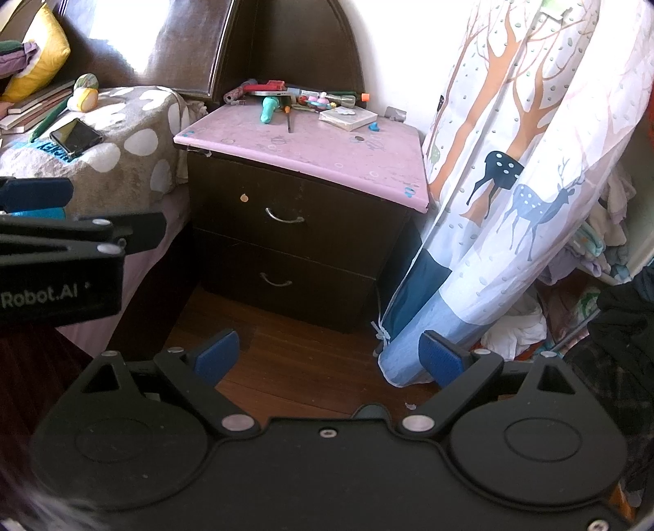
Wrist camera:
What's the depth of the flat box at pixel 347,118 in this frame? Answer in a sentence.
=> The flat box at pixel 347,118 is at a depth of 62.5cm.
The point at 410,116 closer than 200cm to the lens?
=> Yes.
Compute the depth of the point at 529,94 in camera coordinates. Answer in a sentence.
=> The distance from the camera to the point at 529,94 comes out to 29.4cm.
